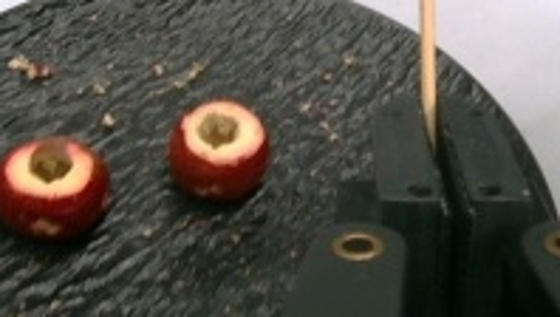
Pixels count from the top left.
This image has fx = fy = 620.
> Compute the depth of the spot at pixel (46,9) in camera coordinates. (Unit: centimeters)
Approximately 22.7 cm.
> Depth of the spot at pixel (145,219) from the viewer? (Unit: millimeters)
I'd estimate 193 mm.
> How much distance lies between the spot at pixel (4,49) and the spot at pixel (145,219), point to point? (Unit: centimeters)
Around 7.8 cm.
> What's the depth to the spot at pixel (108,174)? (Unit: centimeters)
Roughly 18.8 cm.
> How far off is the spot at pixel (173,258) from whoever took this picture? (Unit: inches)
Its depth is about 7.3 in.
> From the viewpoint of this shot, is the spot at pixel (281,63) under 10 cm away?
no
